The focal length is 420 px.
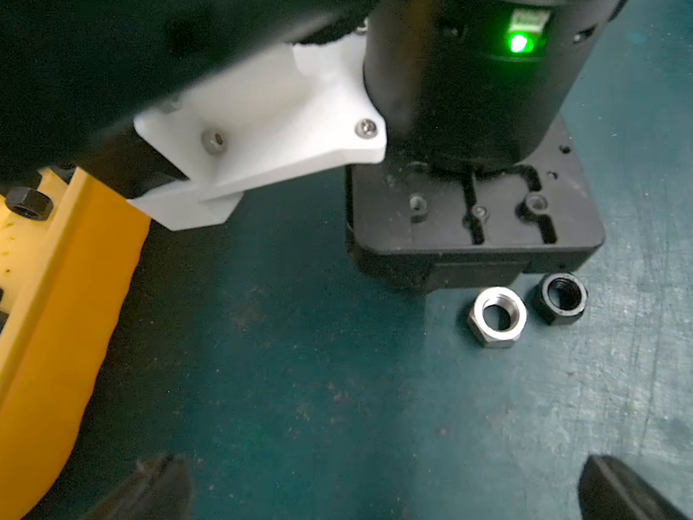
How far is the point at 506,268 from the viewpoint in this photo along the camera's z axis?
0.13m

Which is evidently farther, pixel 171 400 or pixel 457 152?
pixel 171 400

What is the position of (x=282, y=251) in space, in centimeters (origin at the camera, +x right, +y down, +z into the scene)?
(-3.2, -0.5, 22.3)

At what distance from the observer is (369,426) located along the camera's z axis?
0.18 metres

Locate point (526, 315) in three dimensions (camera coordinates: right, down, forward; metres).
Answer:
(0.081, 0.023, 0.180)

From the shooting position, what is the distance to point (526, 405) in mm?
177

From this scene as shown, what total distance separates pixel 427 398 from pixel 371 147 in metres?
0.11

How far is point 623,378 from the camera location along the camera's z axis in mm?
175

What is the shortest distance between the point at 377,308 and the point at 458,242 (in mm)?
89

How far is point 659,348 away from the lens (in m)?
0.18

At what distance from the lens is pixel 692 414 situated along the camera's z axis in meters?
0.17

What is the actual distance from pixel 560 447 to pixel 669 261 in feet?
0.34

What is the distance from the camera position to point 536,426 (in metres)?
0.17

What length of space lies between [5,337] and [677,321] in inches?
10.54

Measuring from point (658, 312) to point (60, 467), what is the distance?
0.27m

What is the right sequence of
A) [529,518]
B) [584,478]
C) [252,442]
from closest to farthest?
[584,478] → [529,518] → [252,442]

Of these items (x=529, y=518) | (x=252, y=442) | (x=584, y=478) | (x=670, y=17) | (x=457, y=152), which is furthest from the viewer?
(x=670, y=17)

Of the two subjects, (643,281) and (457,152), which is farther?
(643,281)

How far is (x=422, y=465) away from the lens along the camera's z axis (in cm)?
17.4

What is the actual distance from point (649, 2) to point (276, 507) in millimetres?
365

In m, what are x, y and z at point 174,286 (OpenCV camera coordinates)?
(-0.087, 0.012, 0.224)

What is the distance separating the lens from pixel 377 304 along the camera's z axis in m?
0.20

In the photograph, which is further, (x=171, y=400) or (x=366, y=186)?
(x=171, y=400)
